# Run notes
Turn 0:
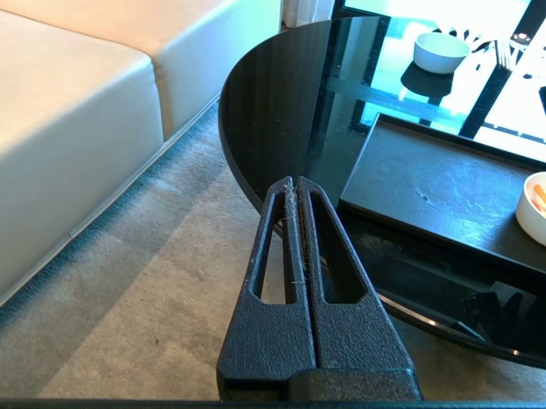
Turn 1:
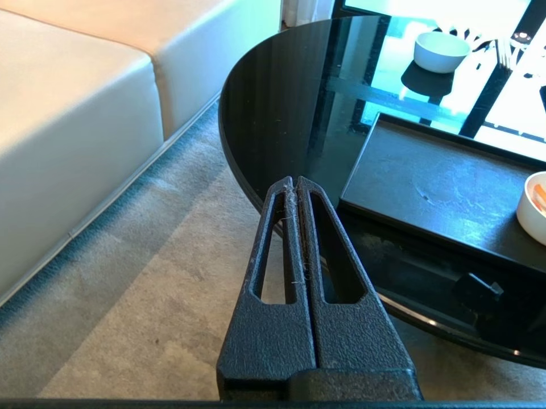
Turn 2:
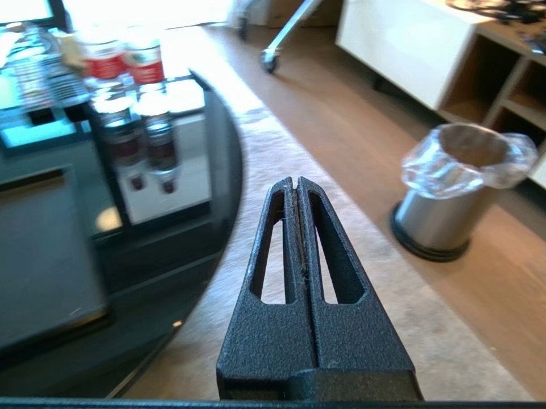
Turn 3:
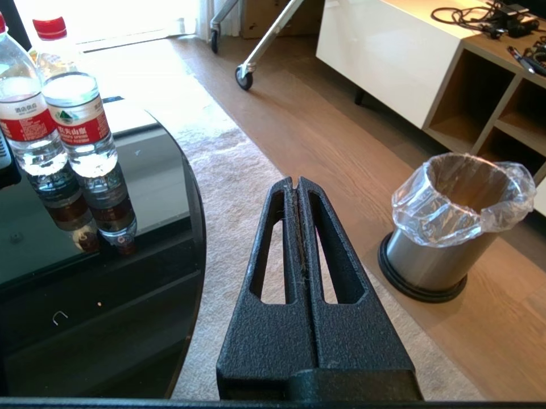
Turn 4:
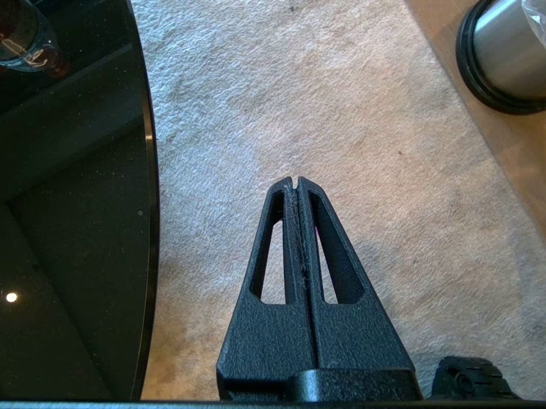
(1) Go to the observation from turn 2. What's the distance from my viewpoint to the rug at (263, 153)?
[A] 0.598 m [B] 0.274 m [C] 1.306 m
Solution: [C] 1.306 m
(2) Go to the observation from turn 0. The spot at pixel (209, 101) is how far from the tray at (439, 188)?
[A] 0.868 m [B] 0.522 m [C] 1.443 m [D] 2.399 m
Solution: [A] 0.868 m
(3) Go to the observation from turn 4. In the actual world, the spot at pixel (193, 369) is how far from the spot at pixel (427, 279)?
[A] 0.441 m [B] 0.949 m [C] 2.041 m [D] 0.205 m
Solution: [A] 0.441 m
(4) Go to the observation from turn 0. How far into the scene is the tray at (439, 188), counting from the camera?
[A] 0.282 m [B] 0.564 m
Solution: [B] 0.564 m
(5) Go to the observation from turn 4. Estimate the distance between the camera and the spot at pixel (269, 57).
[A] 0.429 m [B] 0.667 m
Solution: [B] 0.667 m
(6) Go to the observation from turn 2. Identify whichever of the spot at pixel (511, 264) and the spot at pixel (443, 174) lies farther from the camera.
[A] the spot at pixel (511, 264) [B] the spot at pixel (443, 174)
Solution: [A] the spot at pixel (511, 264)
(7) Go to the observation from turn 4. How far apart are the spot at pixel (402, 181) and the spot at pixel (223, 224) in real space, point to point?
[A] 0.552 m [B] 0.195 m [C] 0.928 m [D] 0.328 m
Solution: [D] 0.328 m
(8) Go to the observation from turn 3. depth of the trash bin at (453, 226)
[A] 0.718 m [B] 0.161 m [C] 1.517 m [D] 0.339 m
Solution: [A] 0.718 m
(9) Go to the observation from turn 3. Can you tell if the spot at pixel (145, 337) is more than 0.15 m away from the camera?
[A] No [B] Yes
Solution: [B] Yes
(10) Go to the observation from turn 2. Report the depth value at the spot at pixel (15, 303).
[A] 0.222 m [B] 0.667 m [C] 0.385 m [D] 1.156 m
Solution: [C] 0.385 m
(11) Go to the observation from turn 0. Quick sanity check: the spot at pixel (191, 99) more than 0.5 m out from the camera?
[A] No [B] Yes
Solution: [B] Yes
